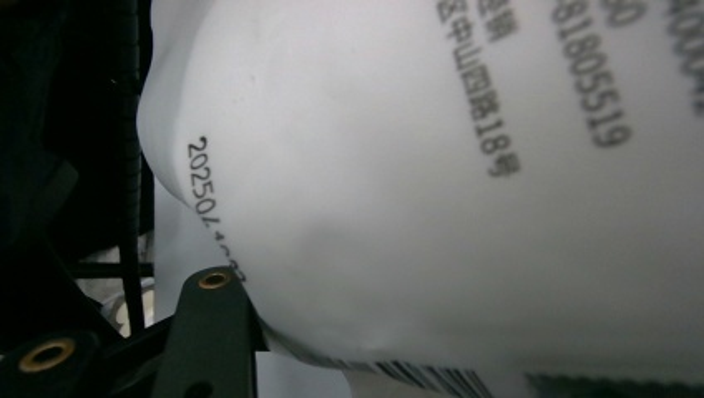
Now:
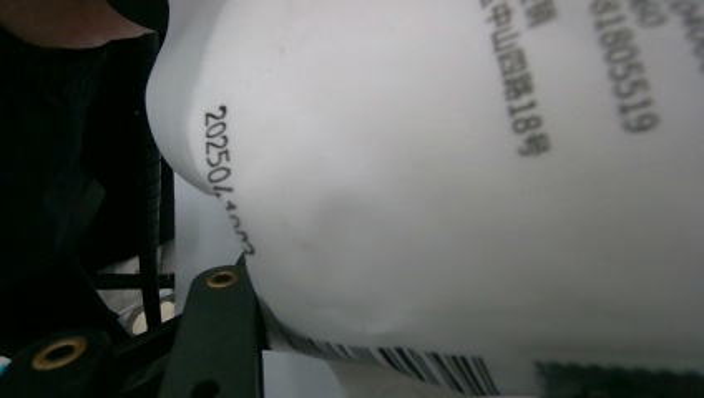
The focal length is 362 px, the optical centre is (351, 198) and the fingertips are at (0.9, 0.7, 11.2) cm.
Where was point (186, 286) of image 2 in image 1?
[175, 283]
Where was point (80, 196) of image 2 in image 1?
[49, 176]
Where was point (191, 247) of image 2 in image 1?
[171, 237]
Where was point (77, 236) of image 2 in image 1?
[47, 223]
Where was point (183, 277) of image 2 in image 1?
[163, 266]
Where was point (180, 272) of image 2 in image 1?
[159, 260]
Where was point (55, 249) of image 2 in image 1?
[13, 235]
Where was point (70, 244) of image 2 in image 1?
[39, 230]
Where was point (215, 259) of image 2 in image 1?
[199, 253]
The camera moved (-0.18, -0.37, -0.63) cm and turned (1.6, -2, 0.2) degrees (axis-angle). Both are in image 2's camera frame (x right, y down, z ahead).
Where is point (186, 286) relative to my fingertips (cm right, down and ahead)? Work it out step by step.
In image 1: (175, 283)
Lens distortion: small
Without the rotation = (175, 283) rotated by (-1.6, 2, -0.2) degrees = (190, 293)
Shift in y = 293 - 286 = 7 px, too small to triangulate
Estimated depth: about 24.1 cm
Right of the camera = (x - centre x) * depth / focal length = (186 - 351) * 24.1 / 362 = -11.0 cm
Down from the camera = (y - centre y) * depth / focal length = (286 - 198) * 24.1 / 362 = 5.9 cm
From the fingertips = (right, down, depth) - fingertips = (-11.0, 5.9, 24.1) - (0.9, 0.7, 11.2) = (-11.9, 5.2, 12.9) cm
Between the fingers? no
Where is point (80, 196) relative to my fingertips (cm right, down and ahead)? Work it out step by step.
In image 1: (49, 176)
Lens distortion: small
Without the rotation = (49, 176) rotated by (-1.6, 2, -0.2) degrees = (70, 188)
Shift in x = 70 - 80 = -10 px
Pixels from centre = 70 - 351 = -281 px
Depth = (focal length * move right - pixels from centre * move ahead) / shift = (362 * (-0.18) - (-281) * (-0.63)) / (-10) = (-65.16 - 177.03) / (-10) = -242.19 / (-10) = 24.2 cm
Right of the camera: about -18.3 cm
Down from the camera: about -0.1 cm
From the fingertips = (right, down, depth) - fingertips = (-18.3, -0.1, 24.2) - (0.9, 0.7, 11.2) = (-19.2, -0.8, 13.0) cm
Between the fingers? no
